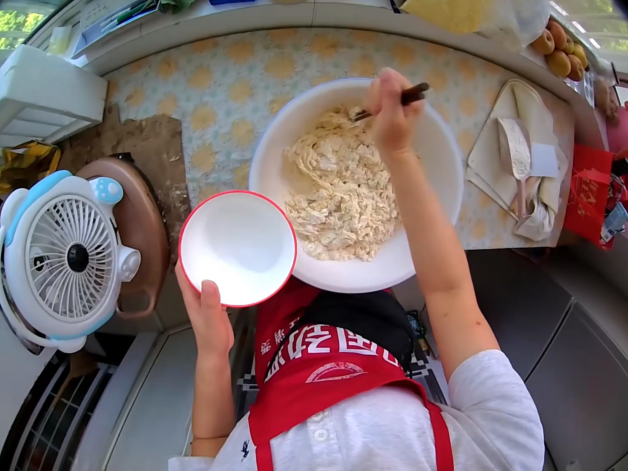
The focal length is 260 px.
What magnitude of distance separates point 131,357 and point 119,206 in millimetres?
1396

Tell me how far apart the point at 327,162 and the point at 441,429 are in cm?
40.9

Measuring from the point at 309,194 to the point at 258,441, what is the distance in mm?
398

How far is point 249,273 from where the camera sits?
0.296 m

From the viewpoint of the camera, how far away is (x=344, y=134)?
0.425 m

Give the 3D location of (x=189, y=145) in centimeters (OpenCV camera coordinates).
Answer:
(-23.7, -17.8, 43.6)

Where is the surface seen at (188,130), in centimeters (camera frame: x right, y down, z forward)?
(-24.0, -20.8, 42.7)

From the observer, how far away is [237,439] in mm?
209

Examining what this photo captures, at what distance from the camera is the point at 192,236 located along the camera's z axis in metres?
0.274

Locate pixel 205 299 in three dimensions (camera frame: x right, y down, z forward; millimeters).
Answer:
(-107, 62, 233)

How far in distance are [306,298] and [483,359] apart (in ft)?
1.393

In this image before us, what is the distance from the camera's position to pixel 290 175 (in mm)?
458

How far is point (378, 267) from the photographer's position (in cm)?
47.6

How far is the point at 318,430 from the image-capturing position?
0.183m

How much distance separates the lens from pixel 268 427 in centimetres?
20.3

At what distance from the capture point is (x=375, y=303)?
1.572ft

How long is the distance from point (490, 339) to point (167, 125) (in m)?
0.625

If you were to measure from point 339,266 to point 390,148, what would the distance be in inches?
10.18
